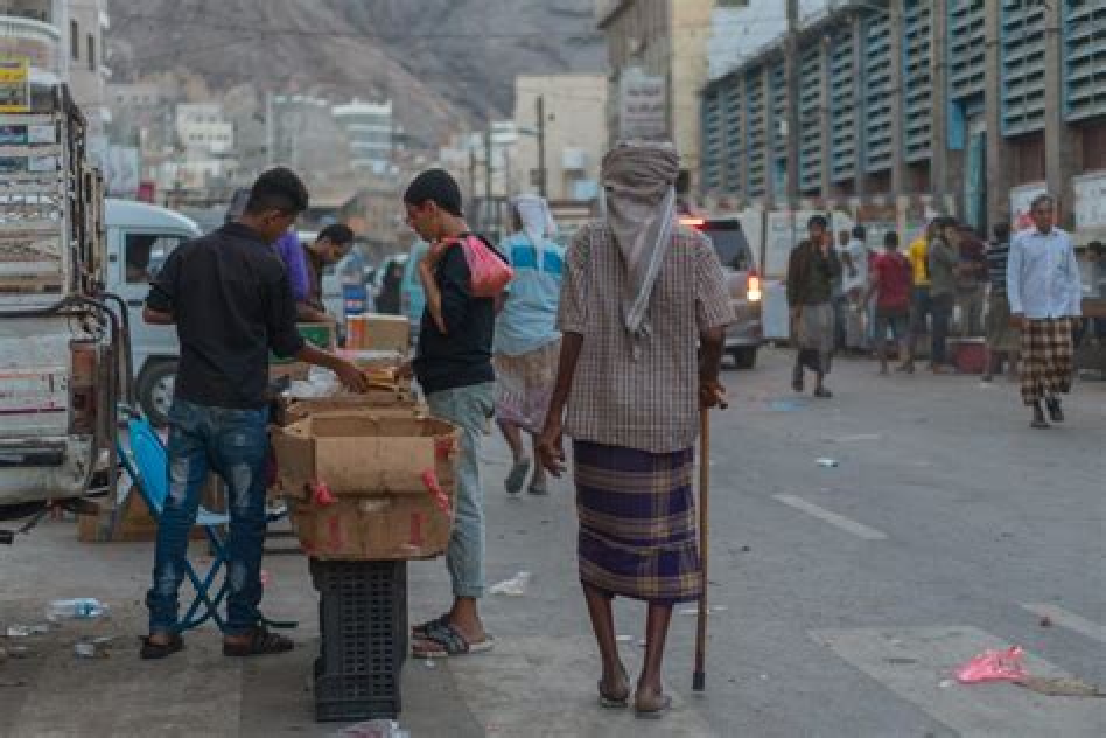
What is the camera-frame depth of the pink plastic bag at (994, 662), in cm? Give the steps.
Edge pixels: (953, 676), (1026, 673)
True span across the line of sight: about 26.8 cm
Apparent span = sqrt((1026 - 953)^2 + (676 - 673)^2) = 73 px
Focal length: about 1880 px
Depth = focal length * true span / apparent span = 1880 * 26.8 / 73 = 690.2 cm
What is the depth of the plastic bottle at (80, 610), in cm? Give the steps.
Edge pixels: (47, 610), (107, 607)
True span across the line of sight: about 26.2 cm
Apparent span = sqrt((107 - 47)^2 + (610 - 607)^2) = 60 px
Depth = focal length * true span / apparent span = 1880 * 26.2 / 60 = 820.9 cm
